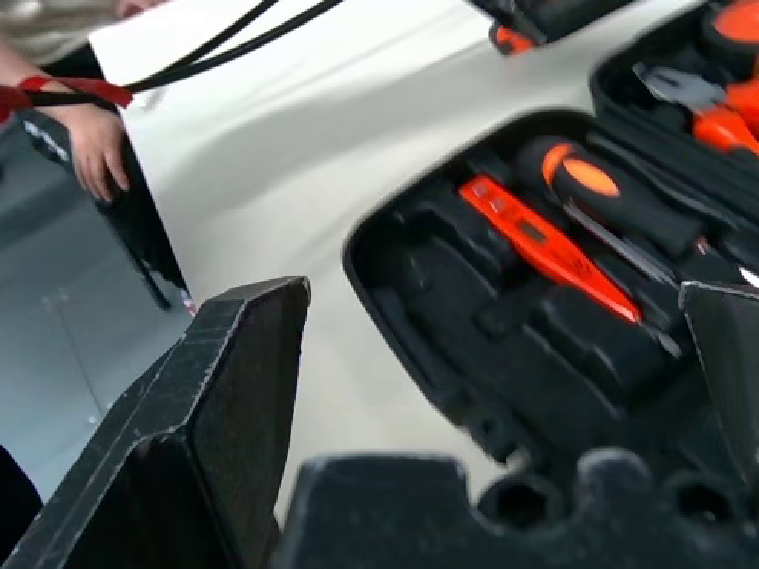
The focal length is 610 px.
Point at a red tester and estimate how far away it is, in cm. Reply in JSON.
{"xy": [549, 246], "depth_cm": 24.1}
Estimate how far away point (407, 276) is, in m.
0.27
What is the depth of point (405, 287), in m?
0.26
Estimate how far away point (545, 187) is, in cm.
27.3
